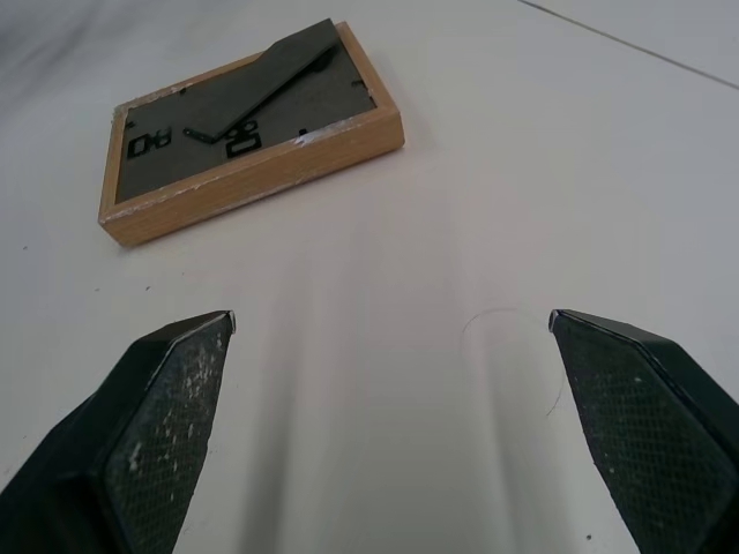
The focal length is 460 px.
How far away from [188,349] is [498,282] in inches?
4.66

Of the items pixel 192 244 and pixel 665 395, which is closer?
pixel 665 395

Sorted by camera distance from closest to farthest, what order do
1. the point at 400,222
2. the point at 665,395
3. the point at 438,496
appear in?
the point at 665,395
the point at 438,496
the point at 400,222

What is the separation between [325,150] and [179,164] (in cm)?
7.0

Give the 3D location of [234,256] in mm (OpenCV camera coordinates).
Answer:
(-57, -9, 201)

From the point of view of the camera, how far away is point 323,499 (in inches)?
5.38

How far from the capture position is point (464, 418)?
14.1 cm

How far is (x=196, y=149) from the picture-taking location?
0.715ft

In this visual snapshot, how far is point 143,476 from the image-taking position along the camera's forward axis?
0.062 m

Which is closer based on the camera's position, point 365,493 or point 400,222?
point 365,493

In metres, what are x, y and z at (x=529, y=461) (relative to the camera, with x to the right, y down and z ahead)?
(0.048, 0.053, 0.130)

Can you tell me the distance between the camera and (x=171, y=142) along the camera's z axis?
226 mm

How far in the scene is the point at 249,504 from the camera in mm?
140

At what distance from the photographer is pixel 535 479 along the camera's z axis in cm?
12.7

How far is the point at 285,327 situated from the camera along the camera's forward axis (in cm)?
17.4

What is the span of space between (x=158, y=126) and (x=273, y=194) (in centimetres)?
7.9

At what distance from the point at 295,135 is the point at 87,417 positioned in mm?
168

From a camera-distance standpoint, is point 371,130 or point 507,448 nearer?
point 507,448

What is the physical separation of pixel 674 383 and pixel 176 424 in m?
0.075

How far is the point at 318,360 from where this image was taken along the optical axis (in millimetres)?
163

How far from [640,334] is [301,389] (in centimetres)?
11.0

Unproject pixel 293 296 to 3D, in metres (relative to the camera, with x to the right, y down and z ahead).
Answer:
(-0.028, 0.008, 0.182)

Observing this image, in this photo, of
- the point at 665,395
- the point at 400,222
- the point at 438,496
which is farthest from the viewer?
the point at 400,222
